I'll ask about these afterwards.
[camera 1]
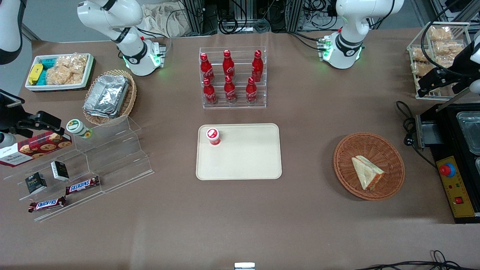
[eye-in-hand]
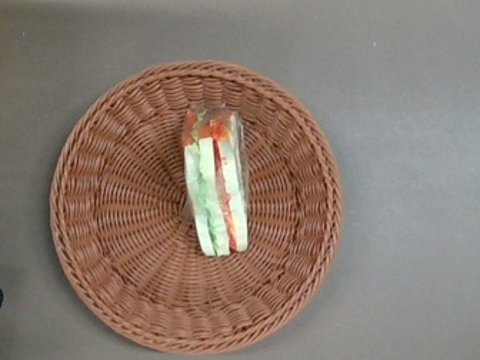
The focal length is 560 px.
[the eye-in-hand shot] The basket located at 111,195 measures 290mm across.
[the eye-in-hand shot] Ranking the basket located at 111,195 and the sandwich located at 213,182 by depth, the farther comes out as the basket.
